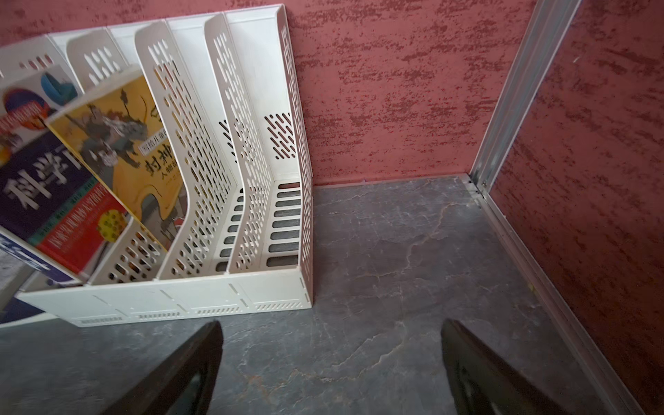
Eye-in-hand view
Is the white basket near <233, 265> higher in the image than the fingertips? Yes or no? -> yes
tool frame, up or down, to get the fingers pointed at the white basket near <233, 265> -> down
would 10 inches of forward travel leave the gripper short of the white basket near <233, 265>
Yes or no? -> no
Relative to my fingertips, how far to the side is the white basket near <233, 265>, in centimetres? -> left 11.2 centimetres
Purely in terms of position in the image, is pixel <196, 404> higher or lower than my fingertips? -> lower
